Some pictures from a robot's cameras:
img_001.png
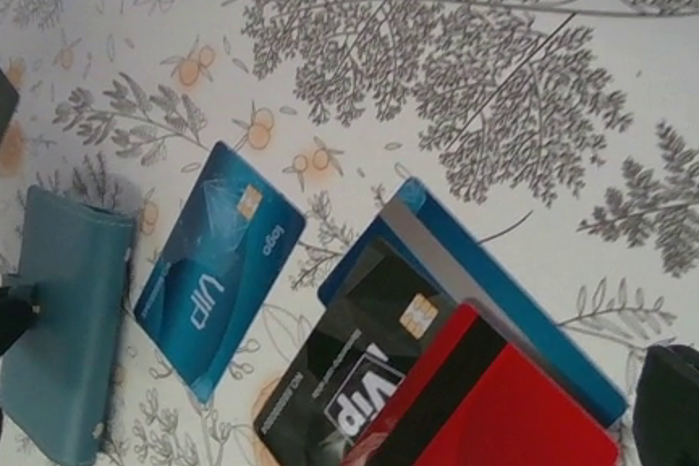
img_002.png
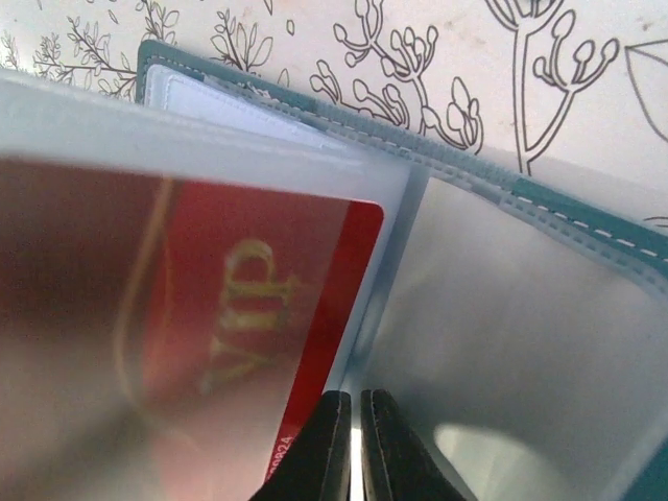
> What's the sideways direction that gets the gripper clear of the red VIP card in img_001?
left
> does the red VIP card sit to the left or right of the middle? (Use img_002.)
left
